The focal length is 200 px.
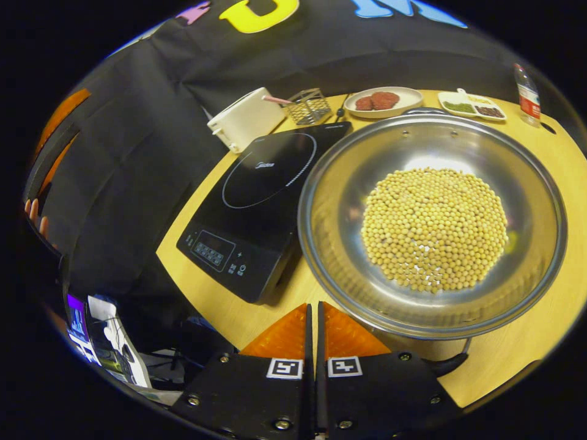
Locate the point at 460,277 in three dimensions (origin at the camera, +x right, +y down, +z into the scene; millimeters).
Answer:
(146, 57, 121)

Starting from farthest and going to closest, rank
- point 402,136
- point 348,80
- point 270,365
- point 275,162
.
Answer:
1. point 348,80
2. point 275,162
3. point 402,136
4. point 270,365

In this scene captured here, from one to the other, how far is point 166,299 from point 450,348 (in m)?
1.167

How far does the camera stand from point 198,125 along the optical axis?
76.8 cm

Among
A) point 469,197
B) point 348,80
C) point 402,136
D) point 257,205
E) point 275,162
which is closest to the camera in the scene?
point 469,197

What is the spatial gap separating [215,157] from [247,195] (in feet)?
2.604

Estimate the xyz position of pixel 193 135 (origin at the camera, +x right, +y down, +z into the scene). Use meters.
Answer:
(-0.510, -0.479, 0.815)

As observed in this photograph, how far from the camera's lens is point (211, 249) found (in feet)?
0.894

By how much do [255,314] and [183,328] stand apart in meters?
0.826

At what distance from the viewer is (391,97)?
0.358m

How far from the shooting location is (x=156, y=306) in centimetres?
74.7

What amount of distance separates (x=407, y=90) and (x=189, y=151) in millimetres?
1017

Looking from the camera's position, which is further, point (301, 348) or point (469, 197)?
point (469, 197)

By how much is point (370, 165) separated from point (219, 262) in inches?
9.60

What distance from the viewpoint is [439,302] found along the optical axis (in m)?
0.119

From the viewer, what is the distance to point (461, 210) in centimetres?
15.2

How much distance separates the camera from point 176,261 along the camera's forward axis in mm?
404

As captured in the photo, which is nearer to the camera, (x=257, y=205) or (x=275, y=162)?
(x=257, y=205)

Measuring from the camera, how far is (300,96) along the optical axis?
0.452 metres

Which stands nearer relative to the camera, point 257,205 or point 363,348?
point 363,348

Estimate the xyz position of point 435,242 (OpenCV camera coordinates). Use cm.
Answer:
(13.5, 2.4, 15.3)

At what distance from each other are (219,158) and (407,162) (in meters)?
0.956

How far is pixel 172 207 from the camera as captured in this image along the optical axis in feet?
3.463
